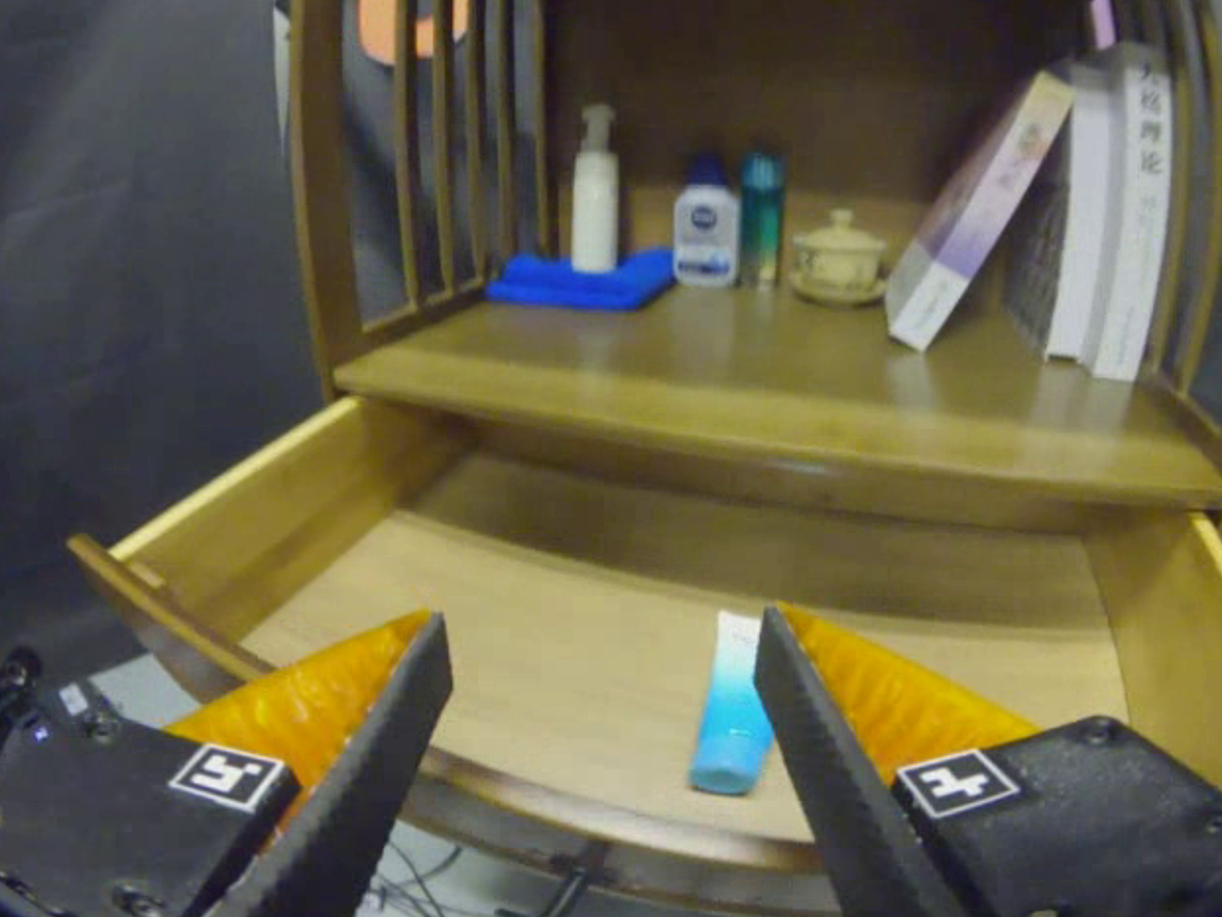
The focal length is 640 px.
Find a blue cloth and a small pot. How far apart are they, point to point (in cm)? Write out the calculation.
Blue cloth: at (538, 284), depth: about 53.5 cm
Small pot: at (835, 254), depth: about 49.9 cm
Offset across the image: about 25.0 cm
Depth offset = 53.5 - 49.9 = 3.6 cm
Distance = sqrt(offset across the image^2 + depth offset^2) = sqrt(25.0^2 + 3.6^2) = 25.3 cm
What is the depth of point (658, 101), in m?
0.566
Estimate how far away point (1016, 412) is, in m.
0.309
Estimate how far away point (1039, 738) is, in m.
0.064
